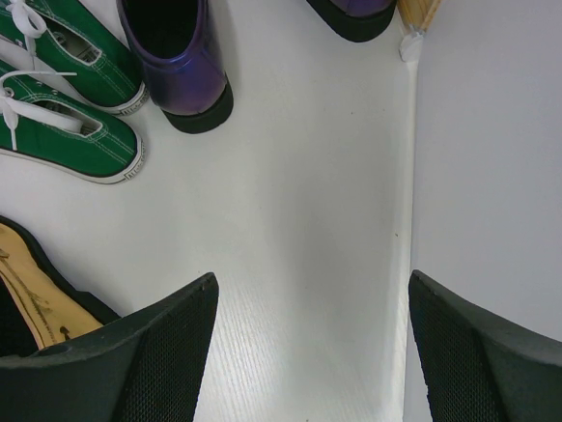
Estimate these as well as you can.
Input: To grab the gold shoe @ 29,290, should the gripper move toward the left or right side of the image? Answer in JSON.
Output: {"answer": "left"}
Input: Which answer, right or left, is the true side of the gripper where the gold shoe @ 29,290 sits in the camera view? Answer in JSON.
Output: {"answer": "left"}
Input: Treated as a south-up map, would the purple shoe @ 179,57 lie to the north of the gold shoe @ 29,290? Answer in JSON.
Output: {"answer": "no"}
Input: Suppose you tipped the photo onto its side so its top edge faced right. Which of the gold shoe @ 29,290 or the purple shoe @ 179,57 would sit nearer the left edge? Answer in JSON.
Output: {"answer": "the gold shoe"}
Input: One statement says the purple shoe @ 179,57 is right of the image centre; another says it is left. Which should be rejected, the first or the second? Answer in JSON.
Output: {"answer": "the first"}
